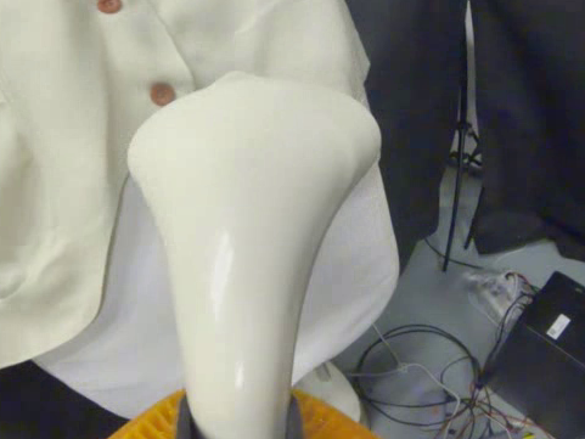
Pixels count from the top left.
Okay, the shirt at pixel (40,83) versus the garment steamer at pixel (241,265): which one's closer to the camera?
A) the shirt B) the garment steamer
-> B)
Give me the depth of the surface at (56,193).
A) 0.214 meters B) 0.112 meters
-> A)
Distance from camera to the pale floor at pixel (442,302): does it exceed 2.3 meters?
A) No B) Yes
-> A)
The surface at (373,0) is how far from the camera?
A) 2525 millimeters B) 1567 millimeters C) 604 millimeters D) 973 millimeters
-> C)
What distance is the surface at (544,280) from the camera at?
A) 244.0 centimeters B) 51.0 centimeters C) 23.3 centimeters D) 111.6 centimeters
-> D)
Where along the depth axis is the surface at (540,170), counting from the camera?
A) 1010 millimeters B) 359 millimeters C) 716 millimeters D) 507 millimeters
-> A)
